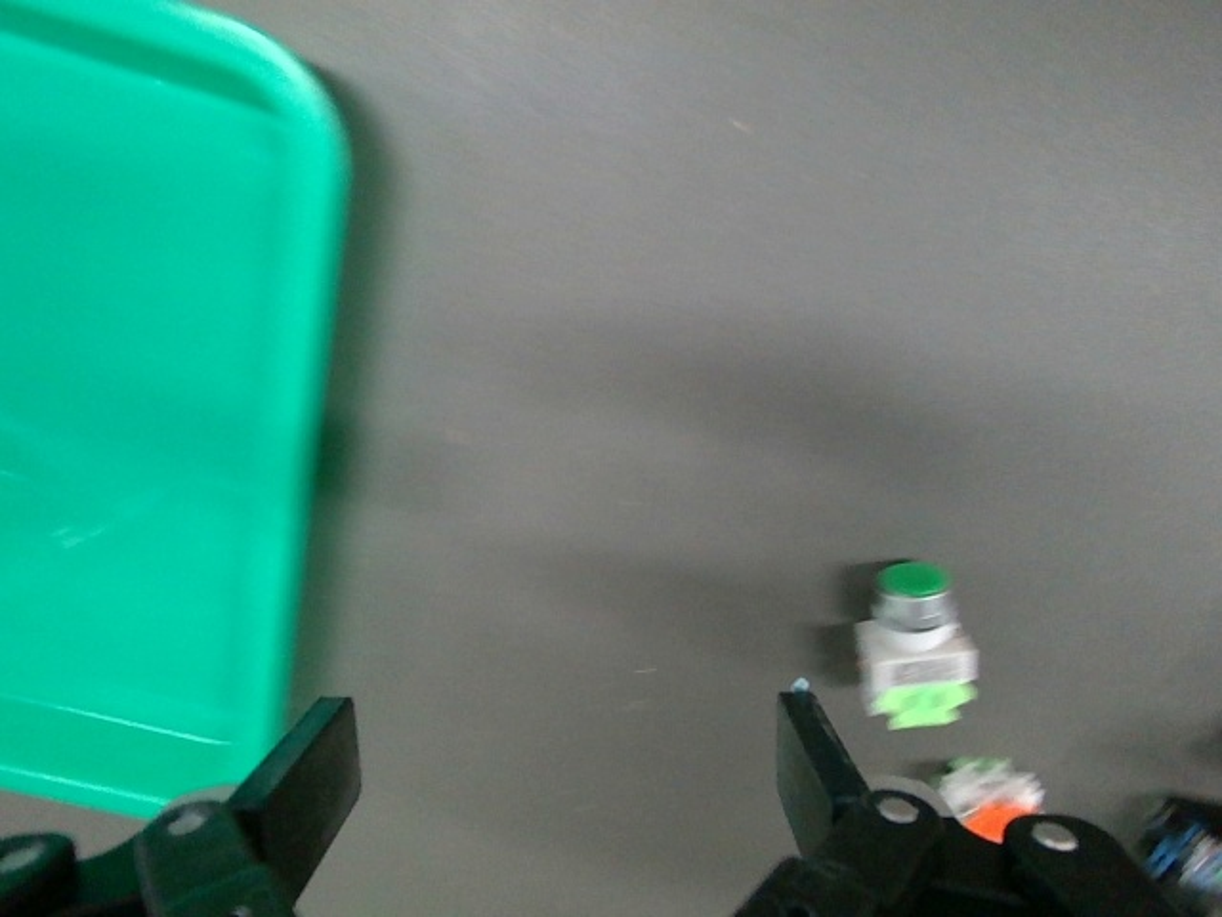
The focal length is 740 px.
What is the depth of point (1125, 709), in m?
0.331
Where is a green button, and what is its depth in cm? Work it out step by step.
Position in the image: (913, 581)
Endpoints: (879, 579), (949, 579)
Span in the image = 949 − 879 = 70 px
Physical span ≈ 2.7 cm
Distance from the camera = focal length × physical span ÷ span in the image = 740 × 2.7 ÷ 70 = 28.5 cm
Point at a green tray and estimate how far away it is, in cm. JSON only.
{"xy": [176, 157], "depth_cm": 25.7}
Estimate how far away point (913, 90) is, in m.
0.242
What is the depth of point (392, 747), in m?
0.355
